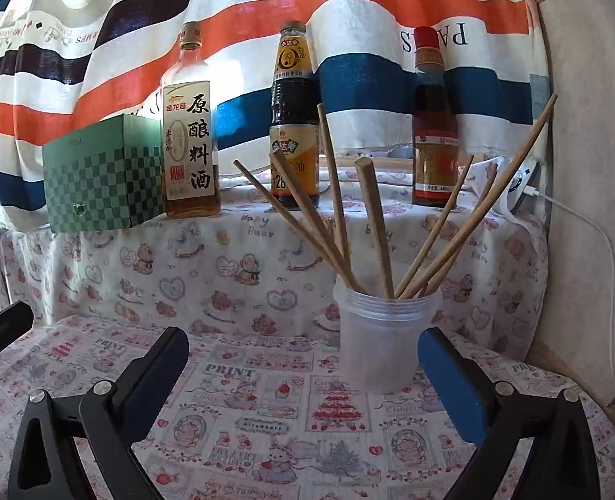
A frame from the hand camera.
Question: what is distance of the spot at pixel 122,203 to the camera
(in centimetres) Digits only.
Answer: 25.8

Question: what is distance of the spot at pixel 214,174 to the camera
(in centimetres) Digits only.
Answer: 30.1

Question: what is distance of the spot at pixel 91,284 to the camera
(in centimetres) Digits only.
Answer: 30.5

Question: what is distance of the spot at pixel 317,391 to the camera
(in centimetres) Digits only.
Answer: 23.4

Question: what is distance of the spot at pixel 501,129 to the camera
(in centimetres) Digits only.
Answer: 26.3

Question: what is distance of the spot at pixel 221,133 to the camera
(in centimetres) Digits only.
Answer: 33.0

